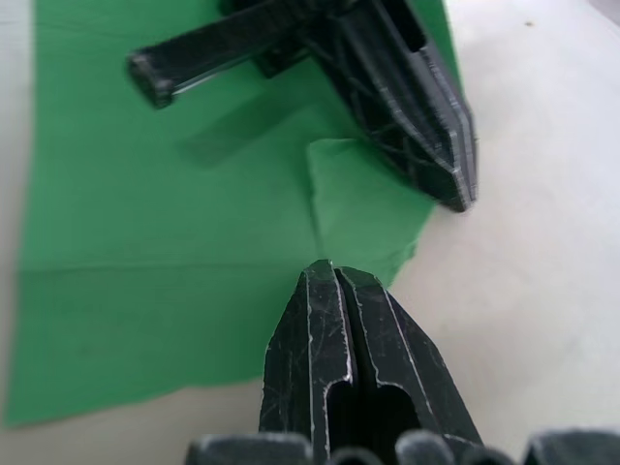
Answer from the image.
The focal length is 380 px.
(1) From the camera's point of view, is the spot at (581,438) or the spot at (378,173) farther away?
Solution: spot at (378,173)
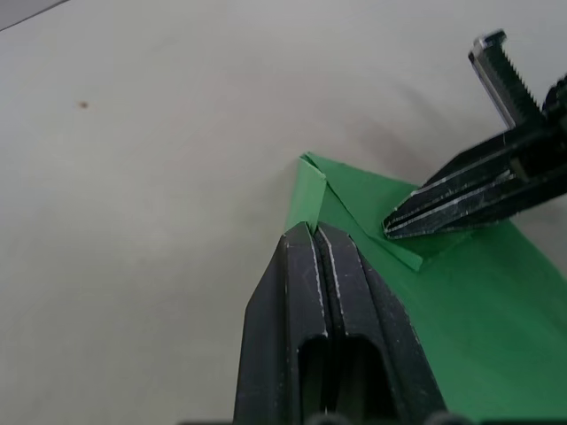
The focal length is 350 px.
(2) From the camera's point of view, is the spot at (257,339) or the spot at (534,187) farther away?
Solution: spot at (534,187)
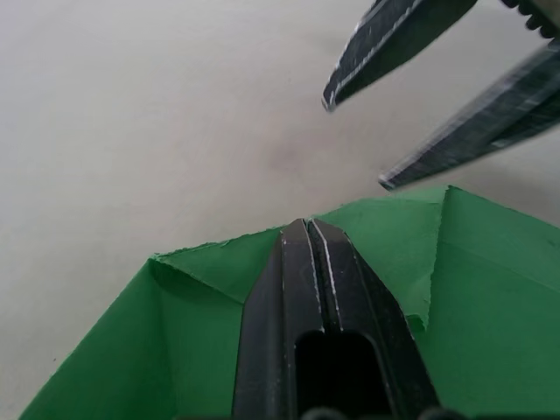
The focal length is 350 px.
(3) From the camera's point of view, is the spot at (388,318) or the spot at (429,160) farther away?
Solution: spot at (429,160)
